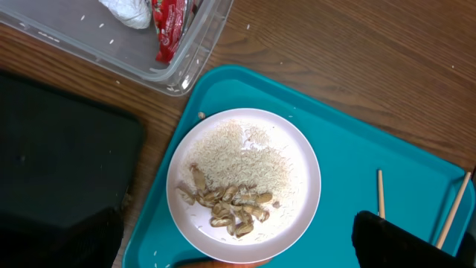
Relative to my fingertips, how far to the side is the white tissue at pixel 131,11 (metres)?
left by 0.11

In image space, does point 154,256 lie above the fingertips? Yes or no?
no

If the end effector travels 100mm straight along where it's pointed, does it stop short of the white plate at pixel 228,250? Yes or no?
yes

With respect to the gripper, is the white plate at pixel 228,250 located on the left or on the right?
left

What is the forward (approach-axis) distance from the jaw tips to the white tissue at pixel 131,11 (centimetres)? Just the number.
21

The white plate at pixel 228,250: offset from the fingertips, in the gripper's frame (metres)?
left by 0.01 / down by 0.19 / forward by 0.13

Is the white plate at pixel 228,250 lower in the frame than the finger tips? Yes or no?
yes

